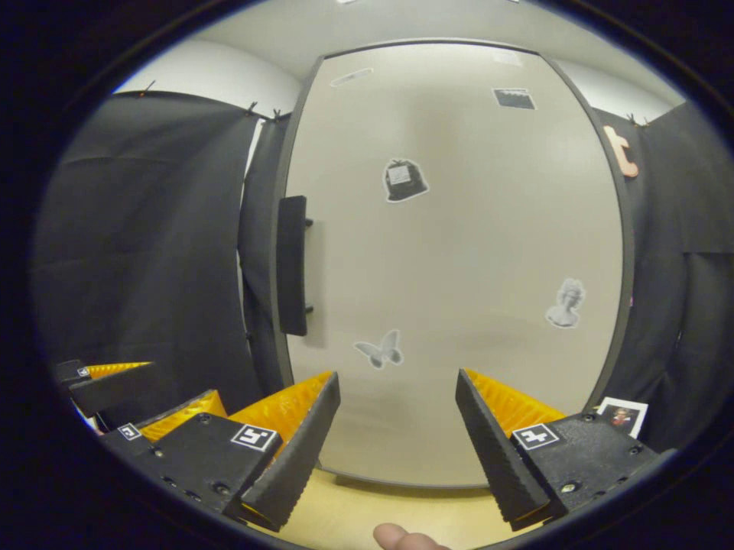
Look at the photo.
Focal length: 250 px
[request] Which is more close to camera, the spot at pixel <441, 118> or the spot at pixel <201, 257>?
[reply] the spot at pixel <441, 118>
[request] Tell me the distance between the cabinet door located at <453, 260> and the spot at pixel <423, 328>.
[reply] approx. 3.1 inches
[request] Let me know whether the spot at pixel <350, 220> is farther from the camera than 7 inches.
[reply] yes
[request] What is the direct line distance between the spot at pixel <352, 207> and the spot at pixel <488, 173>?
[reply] approx. 5.4 inches
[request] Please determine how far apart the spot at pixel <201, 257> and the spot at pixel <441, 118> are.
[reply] approx. 35.5 inches
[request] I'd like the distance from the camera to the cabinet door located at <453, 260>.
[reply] approx. 8.2 inches
